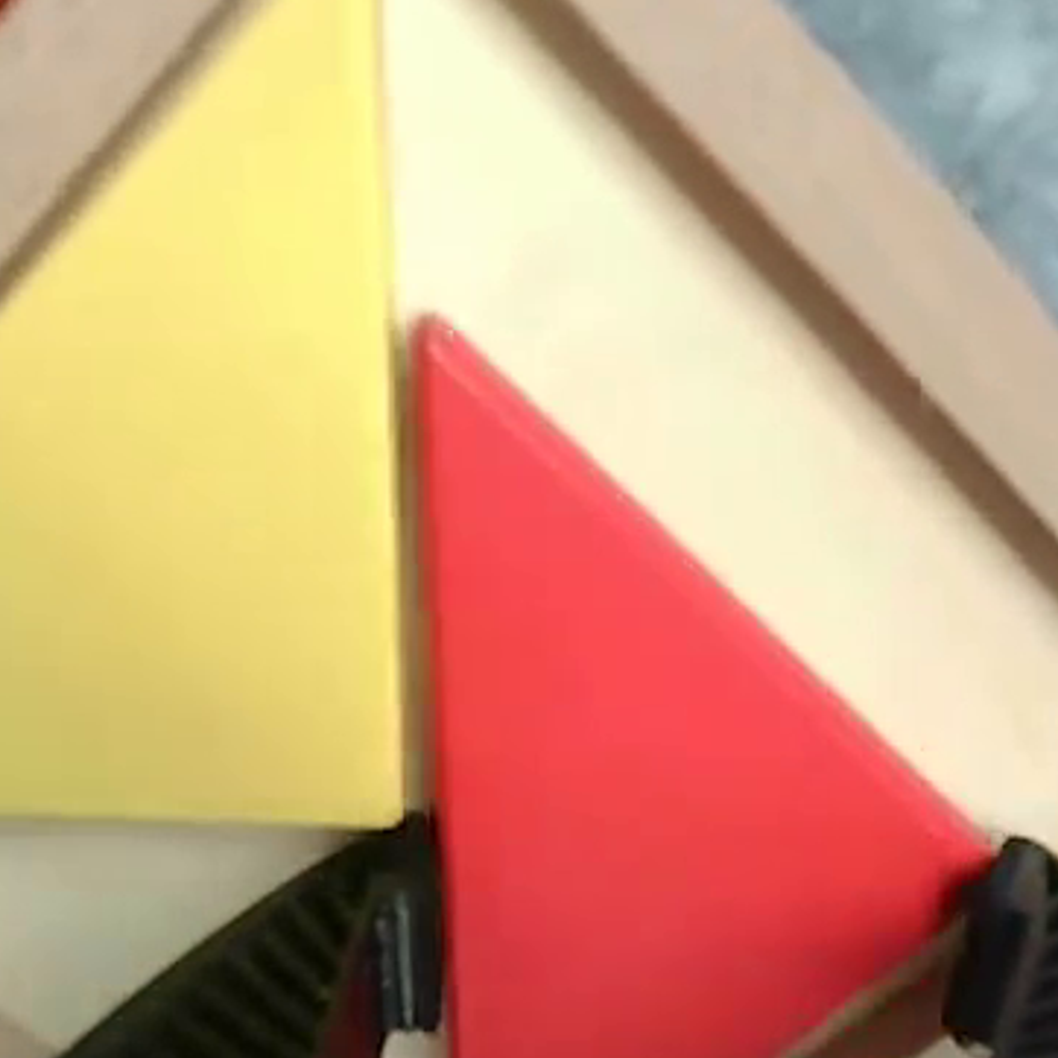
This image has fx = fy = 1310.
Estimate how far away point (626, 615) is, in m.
0.10
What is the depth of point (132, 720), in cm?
10.4
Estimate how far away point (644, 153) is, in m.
0.10
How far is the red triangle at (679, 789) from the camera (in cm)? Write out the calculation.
Physical size ≈ 4.0 cm
Edges: (438, 803), (919, 777)
Size in pixels = √((919 - 438)² + (803 - 777)²) = 482 px
Distance = focal length × physical size / size in pixels = 1310 × 4.0 / 482 = 10.9 cm
